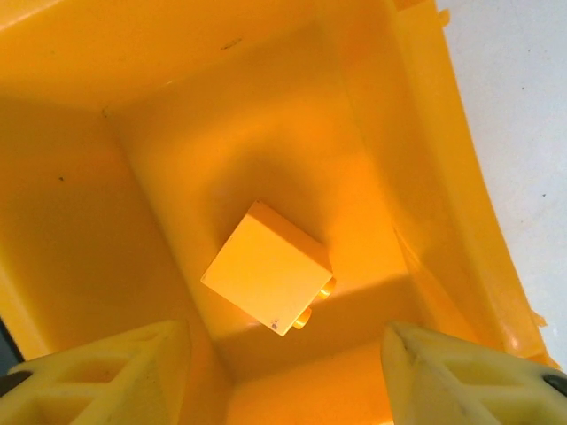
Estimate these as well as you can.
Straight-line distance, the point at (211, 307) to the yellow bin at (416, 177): 11.1 centimetres.
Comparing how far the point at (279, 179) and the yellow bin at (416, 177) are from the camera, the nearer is the yellow bin at (416, 177).
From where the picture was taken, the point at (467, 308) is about 9.7 centimetres away.
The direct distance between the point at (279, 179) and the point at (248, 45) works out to 5.5 centimetres.
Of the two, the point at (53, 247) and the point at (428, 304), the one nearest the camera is the point at (53, 247).
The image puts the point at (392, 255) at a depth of 15.2 centimetres.
